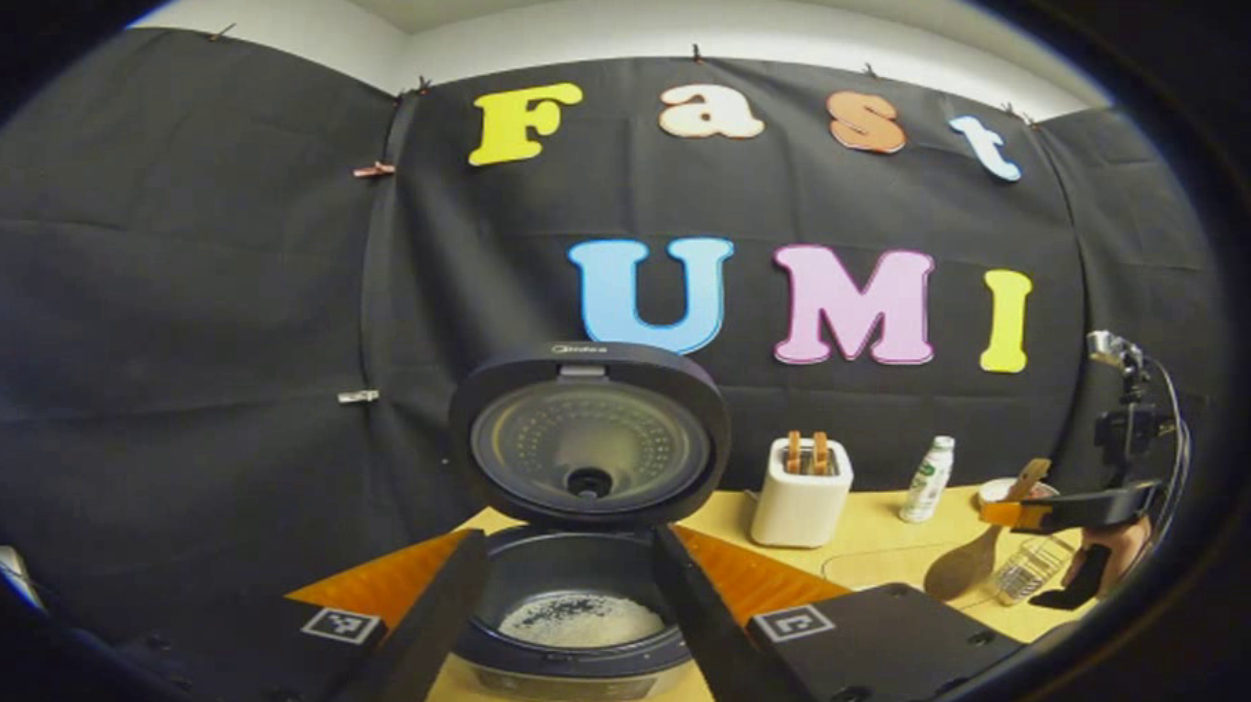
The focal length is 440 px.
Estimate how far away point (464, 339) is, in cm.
100.4
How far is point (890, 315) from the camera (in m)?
0.725
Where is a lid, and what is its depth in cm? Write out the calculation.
Position in the image: (588, 419)
Edge pixels: (452, 435), (728, 435)
Size in pixels = 728 − 452 = 276 px
Real size ≈ 24.1 cm
Distance from the camera = focal length × real size / size in pixels = 440 × 24.1 / 276 = 38.4 cm
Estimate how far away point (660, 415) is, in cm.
34.8
